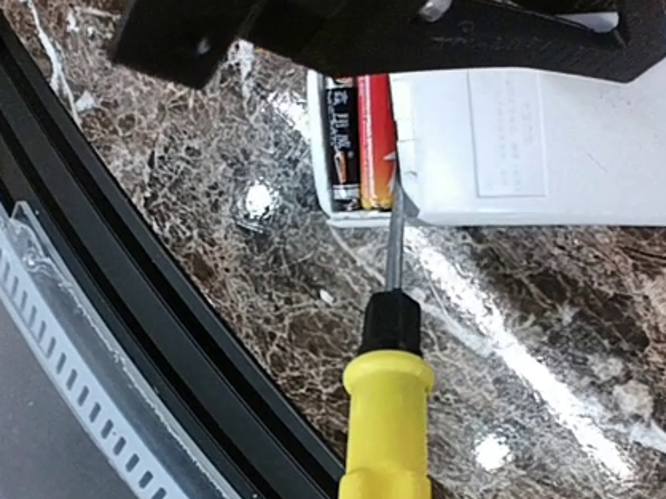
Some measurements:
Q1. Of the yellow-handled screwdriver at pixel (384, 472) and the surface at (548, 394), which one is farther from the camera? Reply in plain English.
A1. The surface at (548, 394) is the farther one.

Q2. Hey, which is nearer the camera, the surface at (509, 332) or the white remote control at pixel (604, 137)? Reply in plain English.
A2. The white remote control at pixel (604, 137) sits closer.

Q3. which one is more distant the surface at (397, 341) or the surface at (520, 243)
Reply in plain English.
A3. The more distant is the surface at (520, 243).

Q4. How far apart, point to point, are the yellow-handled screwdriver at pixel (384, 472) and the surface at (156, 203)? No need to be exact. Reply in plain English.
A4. Roughly 158 millimeters.

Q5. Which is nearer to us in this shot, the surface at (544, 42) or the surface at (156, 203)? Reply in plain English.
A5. That would be the surface at (544, 42).

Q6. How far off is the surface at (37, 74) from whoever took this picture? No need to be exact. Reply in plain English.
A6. Close to 242 millimeters.

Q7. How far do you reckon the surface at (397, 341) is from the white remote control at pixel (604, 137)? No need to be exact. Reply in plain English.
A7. The distance is about 69 millimeters.

